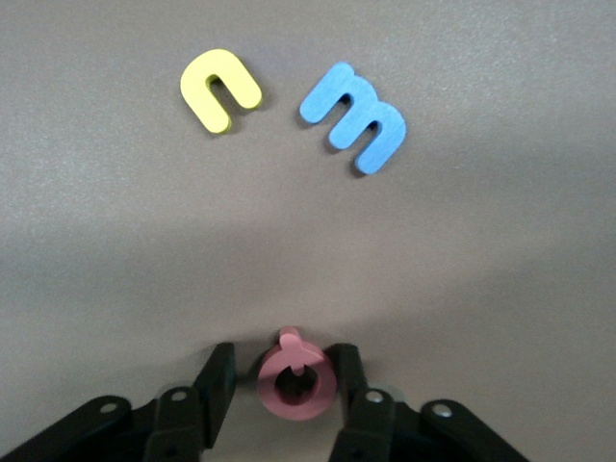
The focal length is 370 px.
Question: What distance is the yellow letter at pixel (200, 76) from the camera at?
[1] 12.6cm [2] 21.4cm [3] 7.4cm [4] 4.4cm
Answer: 1

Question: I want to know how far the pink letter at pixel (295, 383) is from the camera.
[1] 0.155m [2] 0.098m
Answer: 1

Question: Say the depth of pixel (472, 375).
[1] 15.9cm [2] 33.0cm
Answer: 1

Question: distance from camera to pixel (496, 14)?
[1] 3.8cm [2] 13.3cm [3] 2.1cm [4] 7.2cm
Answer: 2

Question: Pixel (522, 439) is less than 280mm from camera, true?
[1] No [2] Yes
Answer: 2

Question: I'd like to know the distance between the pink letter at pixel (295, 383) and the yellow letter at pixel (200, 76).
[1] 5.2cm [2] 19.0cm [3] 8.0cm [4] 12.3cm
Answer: 4

